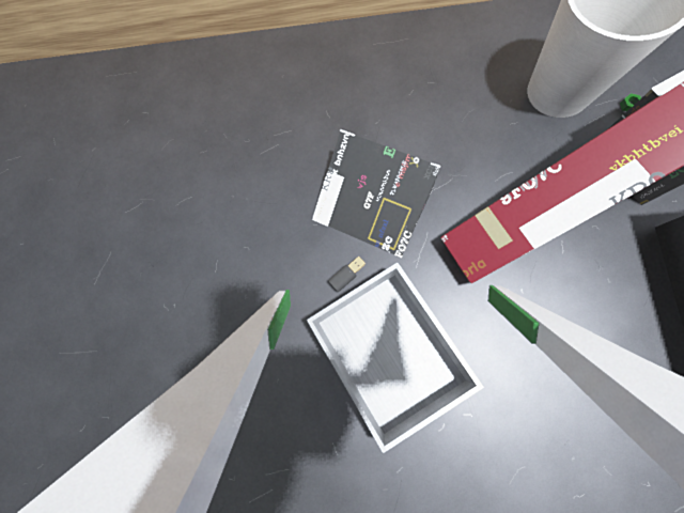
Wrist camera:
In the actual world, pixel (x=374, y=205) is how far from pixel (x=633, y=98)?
245 mm
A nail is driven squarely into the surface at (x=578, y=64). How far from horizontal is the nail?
7°
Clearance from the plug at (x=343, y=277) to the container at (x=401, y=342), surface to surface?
10 mm
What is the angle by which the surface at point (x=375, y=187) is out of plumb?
60°
